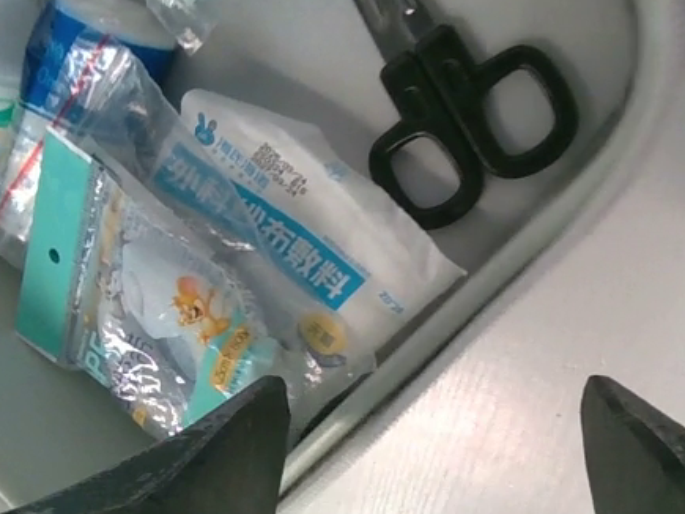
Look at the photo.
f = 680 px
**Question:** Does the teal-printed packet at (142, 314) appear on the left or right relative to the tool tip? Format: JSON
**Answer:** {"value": "left"}

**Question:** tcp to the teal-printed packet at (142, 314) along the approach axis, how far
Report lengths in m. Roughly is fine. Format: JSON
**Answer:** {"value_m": 0.04}

